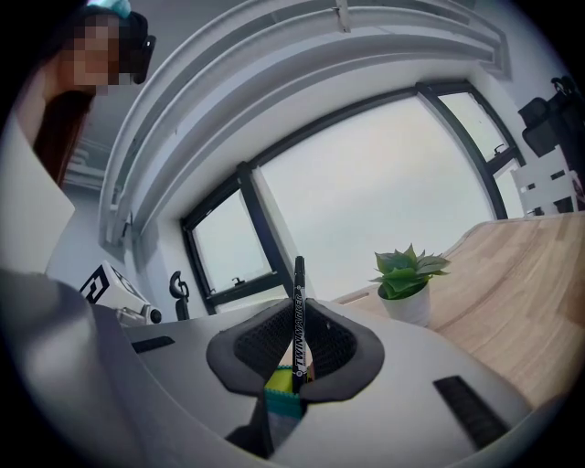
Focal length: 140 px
Q: What's the camera's distance to point (268, 153)? Reply in plain English.
A: Estimated at 935 mm.
Q: Report the depth value at the black marker pen. Reply in plain English. If it isn't there, say 'can't see it'.
A: 107 mm.
